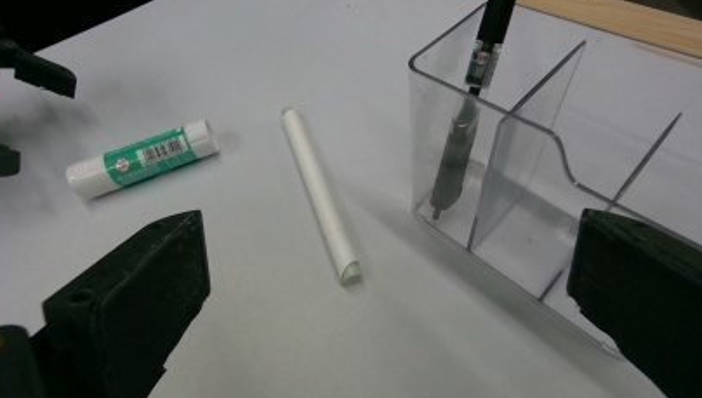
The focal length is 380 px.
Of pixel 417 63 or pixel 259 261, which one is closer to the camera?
pixel 417 63

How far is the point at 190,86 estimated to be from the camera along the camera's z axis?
1.088 feet

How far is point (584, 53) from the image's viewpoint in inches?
11.35

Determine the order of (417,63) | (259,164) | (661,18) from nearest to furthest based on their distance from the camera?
1. (417,63)
2. (259,164)
3. (661,18)

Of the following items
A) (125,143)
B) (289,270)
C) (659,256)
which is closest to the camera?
(659,256)

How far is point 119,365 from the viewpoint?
0.060m

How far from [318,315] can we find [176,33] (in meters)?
0.347

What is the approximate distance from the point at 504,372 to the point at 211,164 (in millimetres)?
223

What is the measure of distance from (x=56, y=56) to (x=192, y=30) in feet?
0.486

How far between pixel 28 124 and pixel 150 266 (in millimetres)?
369

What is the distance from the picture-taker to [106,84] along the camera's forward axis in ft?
1.159

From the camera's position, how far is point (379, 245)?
215mm

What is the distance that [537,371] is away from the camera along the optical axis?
6.60 inches

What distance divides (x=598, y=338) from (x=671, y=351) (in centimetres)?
12.6

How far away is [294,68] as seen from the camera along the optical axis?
326 mm

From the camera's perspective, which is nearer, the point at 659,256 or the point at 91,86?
the point at 659,256

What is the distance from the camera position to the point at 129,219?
0.250 metres

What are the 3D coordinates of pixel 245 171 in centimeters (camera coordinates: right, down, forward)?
(-7.3, -1.9, 26.2)

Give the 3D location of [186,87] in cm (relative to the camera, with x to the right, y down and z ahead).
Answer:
(-14.5, -9.8, 33.1)

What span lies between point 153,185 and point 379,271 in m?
0.173

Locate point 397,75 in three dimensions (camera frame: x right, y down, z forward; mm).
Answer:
(37, -99, 302)

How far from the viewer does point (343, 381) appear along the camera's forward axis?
17.5cm

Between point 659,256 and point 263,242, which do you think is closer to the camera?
point 659,256
